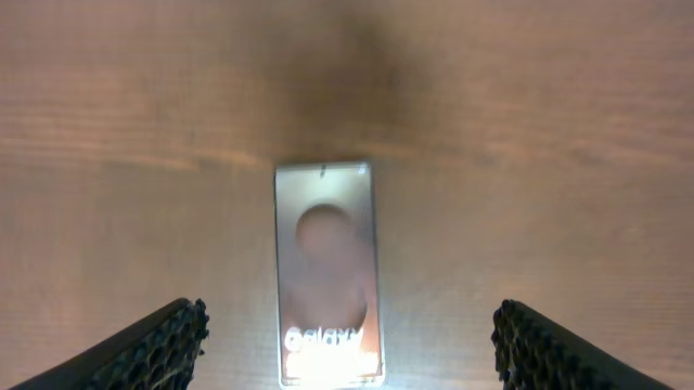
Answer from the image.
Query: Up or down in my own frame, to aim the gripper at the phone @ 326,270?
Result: Down.
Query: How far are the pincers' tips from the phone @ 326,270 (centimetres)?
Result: 17.3 cm.
